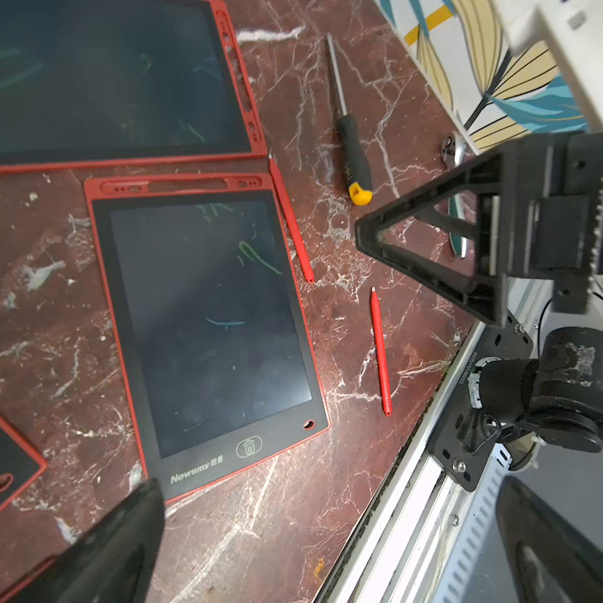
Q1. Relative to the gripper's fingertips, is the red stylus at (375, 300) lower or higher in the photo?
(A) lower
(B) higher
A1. (B) higher

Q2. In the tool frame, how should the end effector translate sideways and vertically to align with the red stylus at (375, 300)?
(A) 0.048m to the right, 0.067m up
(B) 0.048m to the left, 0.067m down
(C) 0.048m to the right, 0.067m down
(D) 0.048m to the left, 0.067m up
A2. (C) 0.048m to the right, 0.067m down

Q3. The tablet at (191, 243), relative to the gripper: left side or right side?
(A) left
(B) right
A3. (A) left

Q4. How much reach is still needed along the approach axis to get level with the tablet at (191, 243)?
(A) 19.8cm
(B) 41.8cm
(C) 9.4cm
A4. (A) 19.8cm

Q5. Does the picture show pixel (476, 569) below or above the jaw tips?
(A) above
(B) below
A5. (B) below

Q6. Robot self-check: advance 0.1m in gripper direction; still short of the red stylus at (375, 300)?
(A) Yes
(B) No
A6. (A) Yes

